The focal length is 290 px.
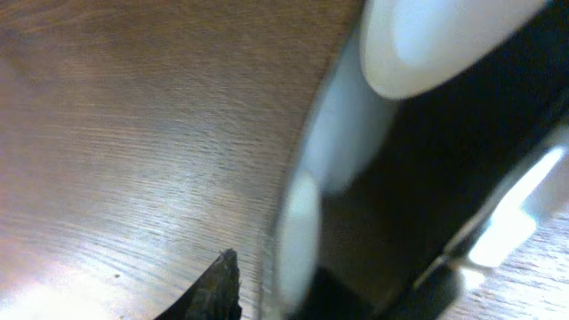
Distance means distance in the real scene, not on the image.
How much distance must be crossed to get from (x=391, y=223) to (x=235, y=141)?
6.8cm

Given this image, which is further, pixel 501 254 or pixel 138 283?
pixel 138 283

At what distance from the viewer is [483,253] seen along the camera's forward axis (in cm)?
9.0

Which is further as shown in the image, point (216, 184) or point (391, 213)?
point (216, 184)

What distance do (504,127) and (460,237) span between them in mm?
37

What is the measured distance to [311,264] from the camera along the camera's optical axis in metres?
0.122

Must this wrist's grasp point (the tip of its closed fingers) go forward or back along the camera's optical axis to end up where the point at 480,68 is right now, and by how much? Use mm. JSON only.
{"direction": "back", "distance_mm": 21}

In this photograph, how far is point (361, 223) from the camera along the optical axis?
0.105 meters

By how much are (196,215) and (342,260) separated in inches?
2.95

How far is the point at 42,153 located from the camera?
0.197 metres

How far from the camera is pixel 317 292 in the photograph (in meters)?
0.127

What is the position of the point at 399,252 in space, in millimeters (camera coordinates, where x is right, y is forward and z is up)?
(42, 102, -33)

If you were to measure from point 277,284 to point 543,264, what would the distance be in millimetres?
98

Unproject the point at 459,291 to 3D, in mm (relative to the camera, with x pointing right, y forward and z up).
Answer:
(61, 98, -45)

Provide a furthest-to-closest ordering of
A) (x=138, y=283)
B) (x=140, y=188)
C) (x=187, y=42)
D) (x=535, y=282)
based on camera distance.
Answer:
1. (x=138, y=283)
2. (x=140, y=188)
3. (x=187, y=42)
4. (x=535, y=282)

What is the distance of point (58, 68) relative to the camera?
157 millimetres

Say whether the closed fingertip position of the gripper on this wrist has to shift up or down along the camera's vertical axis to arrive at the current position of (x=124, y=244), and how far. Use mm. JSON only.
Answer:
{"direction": "down", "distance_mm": 21}

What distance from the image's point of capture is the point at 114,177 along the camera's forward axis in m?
0.167

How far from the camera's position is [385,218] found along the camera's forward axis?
10.0cm

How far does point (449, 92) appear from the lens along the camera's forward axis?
78 mm

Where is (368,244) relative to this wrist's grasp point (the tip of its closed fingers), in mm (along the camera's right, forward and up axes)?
(32, 12, 3)

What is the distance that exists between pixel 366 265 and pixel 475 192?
0.155 ft

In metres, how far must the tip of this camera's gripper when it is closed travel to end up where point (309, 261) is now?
0.031

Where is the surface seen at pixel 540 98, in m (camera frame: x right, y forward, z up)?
(0.063, 0.070, 0.015)

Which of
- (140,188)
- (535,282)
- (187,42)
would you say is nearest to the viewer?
(535,282)

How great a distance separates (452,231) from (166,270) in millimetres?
158

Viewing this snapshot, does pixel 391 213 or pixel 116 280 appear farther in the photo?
pixel 116 280
